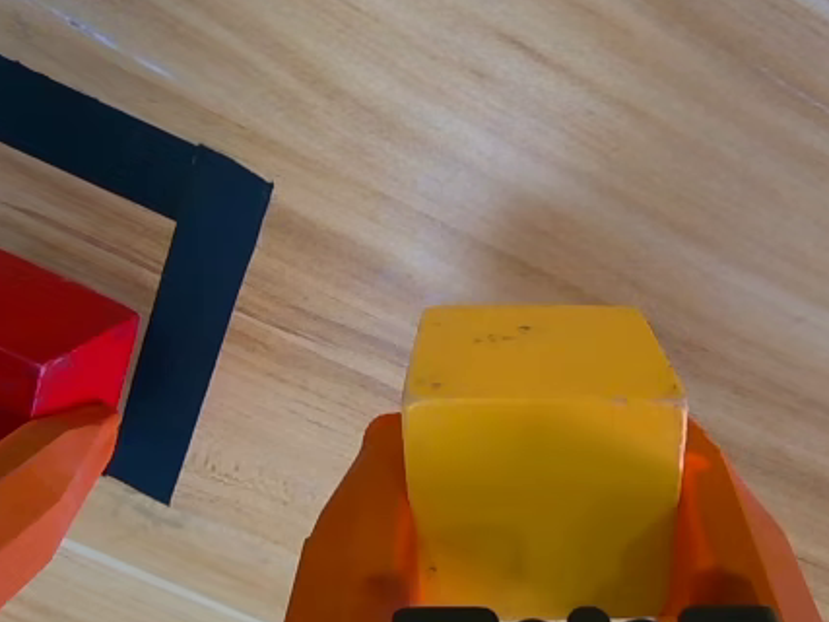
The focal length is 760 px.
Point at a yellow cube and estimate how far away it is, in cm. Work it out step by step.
Pixel: (544, 411)
Edges: (406, 462), (680, 462)
Size in pixels = 680 - 406 = 274 px
Real size ≈ 4.2 cm
Depth = focal length × real size / size in pixels = 760 × 4.2 / 274 = 11.6 cm
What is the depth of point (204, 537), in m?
0.228
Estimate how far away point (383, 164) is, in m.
0.179
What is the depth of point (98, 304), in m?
0.185
